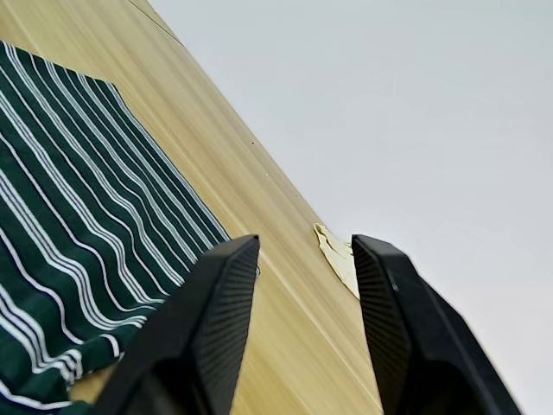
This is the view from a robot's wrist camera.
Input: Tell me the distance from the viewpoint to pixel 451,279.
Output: 57.4 centimetres
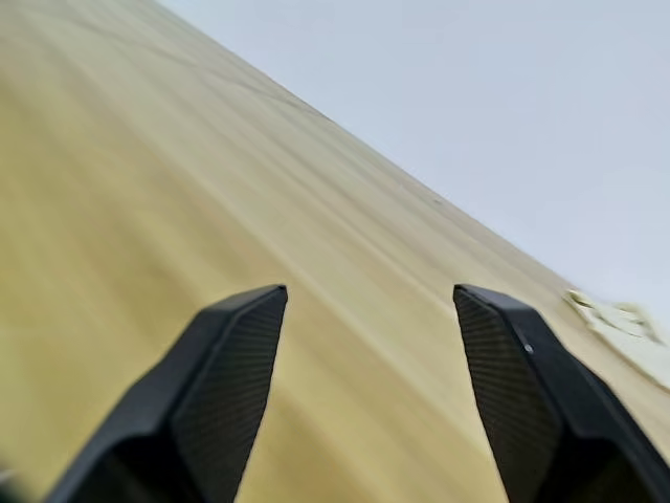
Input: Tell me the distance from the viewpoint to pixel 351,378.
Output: 17.5 centimetres
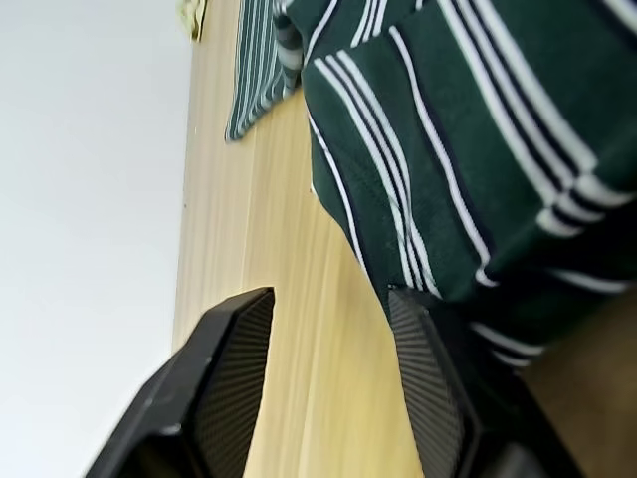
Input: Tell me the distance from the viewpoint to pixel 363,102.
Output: 11.7 centimetres
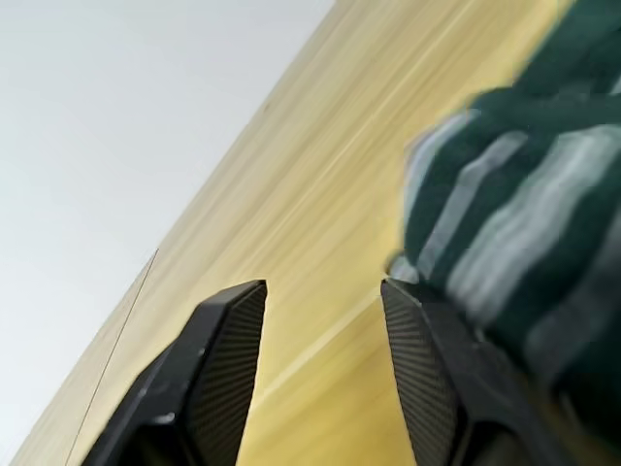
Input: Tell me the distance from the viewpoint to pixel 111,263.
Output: 55.0 centimetres
